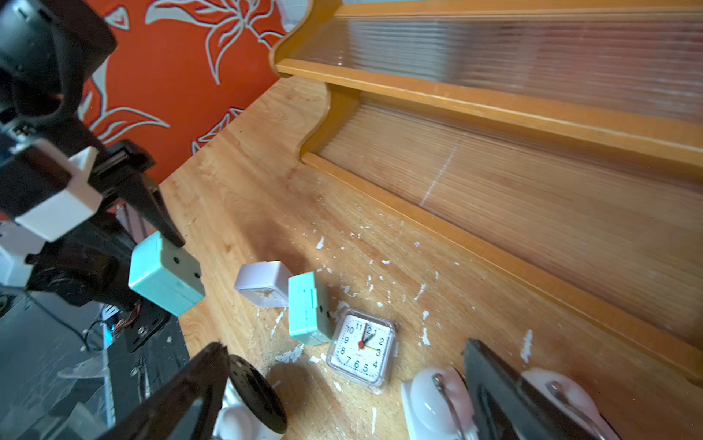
the white clock at (360, 356) side relative to gripper (left/right) ... right
tool tip to the white clock at (360, 356) along axis (inches) ... 4
the white clock at (360, 356) vert. offset from the gripper axis, wrist cam (inches; positive means up) ... -6
